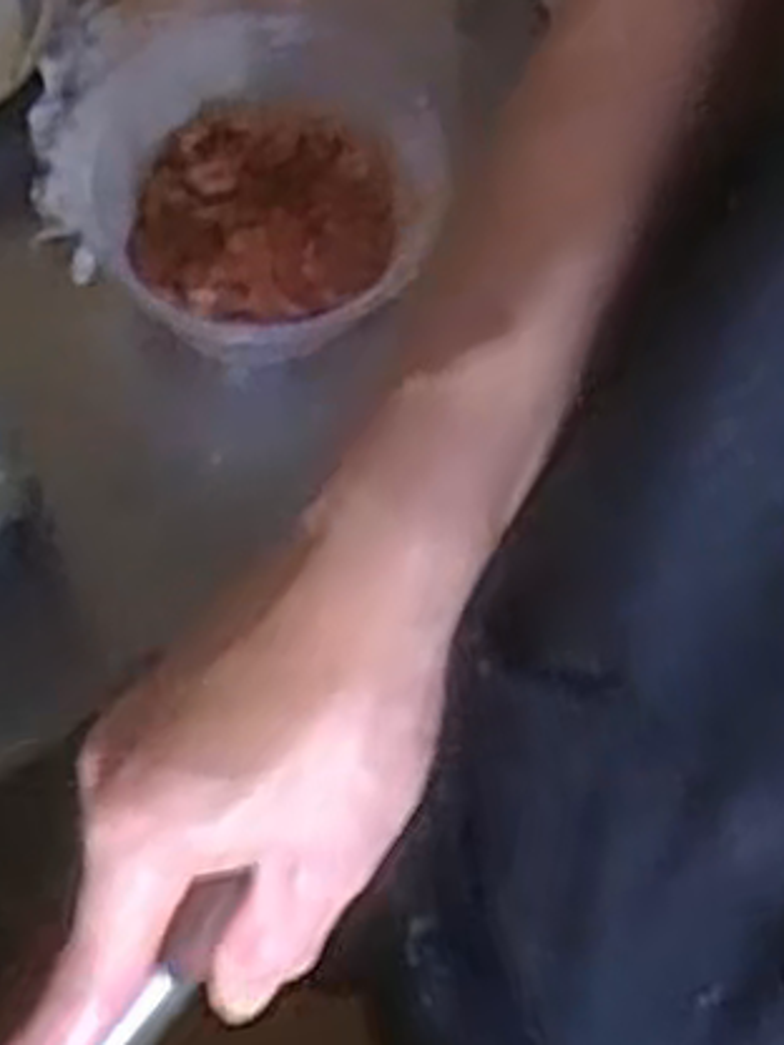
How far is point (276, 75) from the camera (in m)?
0.769
